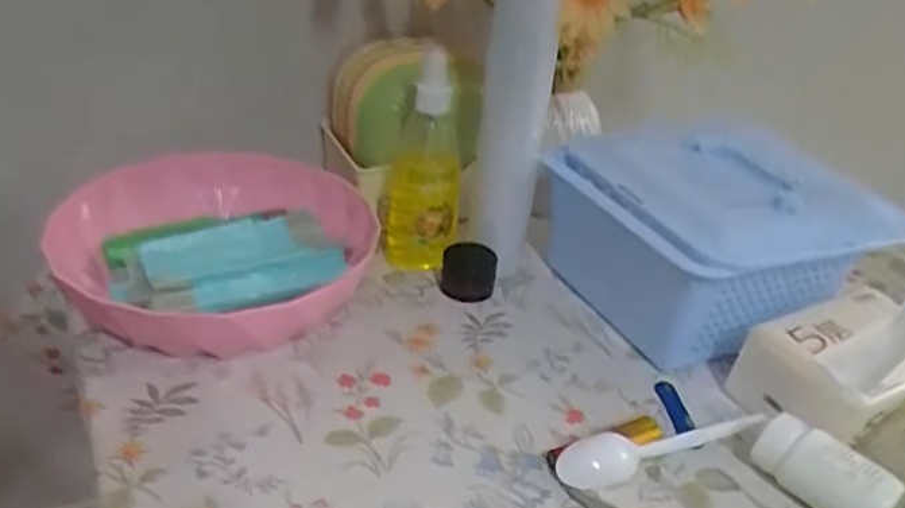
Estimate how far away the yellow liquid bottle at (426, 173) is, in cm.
59.8
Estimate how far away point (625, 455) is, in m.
0.476
